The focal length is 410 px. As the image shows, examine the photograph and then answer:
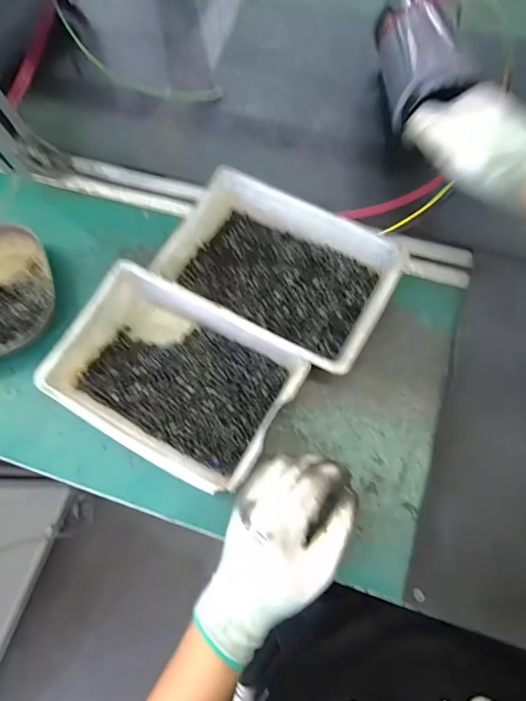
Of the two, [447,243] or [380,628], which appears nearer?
[380,628]

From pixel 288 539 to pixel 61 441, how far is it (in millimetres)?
240

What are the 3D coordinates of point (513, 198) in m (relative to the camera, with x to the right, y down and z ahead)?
(0.184, -0.112, 0.301)

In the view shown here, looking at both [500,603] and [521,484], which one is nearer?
[500,603]

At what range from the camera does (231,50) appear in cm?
53.4

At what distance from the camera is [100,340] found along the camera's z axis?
15.87 inches

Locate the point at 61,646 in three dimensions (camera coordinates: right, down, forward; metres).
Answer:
(-0.486, 0.714, 0.984)

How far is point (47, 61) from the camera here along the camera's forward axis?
20.73 inches

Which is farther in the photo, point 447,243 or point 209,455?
point 447,243

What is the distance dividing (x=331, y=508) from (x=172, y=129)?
1.512 feet

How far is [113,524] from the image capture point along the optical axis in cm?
104.2

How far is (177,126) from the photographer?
0.498 m

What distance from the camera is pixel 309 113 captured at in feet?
1.653

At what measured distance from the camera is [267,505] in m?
0.307

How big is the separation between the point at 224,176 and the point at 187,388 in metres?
0.217

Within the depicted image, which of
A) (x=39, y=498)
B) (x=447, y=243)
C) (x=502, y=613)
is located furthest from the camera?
(x=39, y=498)

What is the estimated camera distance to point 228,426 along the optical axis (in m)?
0.374

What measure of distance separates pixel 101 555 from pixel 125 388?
848 mm

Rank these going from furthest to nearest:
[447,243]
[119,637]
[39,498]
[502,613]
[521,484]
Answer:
[119,637], [39,498], [447,243], [521,484], [502,613]

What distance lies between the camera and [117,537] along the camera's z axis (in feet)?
3.435

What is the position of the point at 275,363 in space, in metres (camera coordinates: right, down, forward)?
(0.012, 0.012, 0.391)

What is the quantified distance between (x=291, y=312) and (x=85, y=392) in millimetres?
210

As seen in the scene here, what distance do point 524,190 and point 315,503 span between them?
27.0 cm
